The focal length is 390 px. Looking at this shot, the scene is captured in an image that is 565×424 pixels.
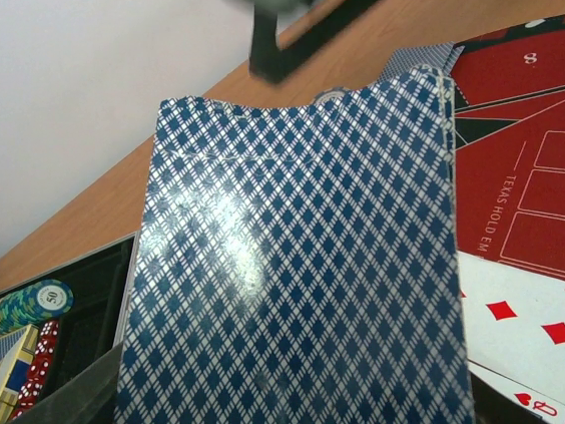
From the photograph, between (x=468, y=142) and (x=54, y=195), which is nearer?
(x=468, y=142)

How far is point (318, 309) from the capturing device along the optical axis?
67 millimetres

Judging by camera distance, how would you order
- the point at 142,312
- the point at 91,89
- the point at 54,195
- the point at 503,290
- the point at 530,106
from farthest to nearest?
the point at 54,195 → the point at 91,89 → the point at 530,106 → the point at 503,290 → the point at 142,312

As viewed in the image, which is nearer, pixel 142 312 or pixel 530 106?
pixel 142 312

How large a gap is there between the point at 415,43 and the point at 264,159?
1.365 feet

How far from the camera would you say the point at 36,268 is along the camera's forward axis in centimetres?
47.0

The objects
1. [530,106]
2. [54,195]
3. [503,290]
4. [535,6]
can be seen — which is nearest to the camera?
[503,290]

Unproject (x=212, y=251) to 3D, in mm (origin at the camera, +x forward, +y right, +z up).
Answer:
(72, -13, -7)

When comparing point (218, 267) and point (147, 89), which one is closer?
point (218, 267)

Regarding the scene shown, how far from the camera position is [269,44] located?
0.526ft

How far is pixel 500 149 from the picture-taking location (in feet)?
0.942

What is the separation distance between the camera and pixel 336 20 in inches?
6.33

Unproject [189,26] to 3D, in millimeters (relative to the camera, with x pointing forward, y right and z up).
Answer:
(546, -132, 264)

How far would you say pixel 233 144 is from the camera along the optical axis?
81mm

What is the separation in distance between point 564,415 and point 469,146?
186mm

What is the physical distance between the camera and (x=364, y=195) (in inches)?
2.82

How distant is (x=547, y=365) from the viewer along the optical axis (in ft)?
0.637

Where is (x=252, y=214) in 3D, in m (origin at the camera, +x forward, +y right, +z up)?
(0.074, -0.006, 0.000)

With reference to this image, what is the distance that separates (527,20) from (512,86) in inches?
3.97

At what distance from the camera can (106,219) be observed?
472 mm

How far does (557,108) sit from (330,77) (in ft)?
0.779

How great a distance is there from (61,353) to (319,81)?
0.385 metres
